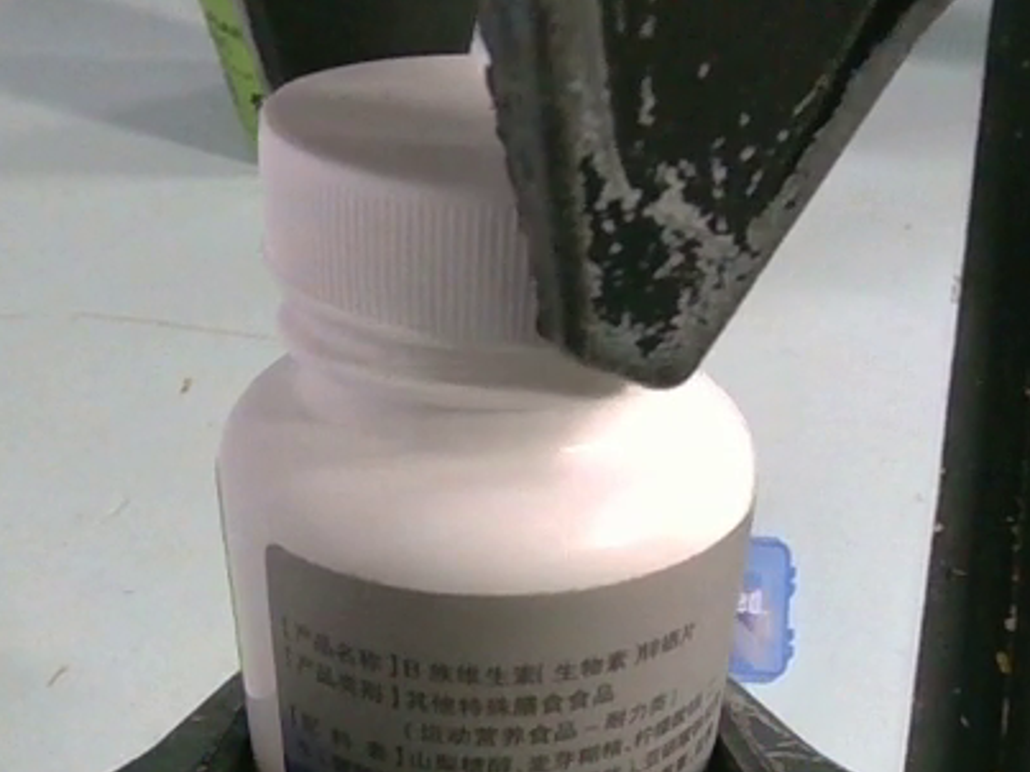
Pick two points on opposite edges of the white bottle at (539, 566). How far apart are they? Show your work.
True size ≈ 4.5 cm
Opposite edges: (227, 528), (737, 590)
Apparent size = sqrt((737 - 227)^2 + (590 - 528)^2) = 514 px
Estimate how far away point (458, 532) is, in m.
0.09
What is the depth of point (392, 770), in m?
0.10
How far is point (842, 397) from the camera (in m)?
0.35
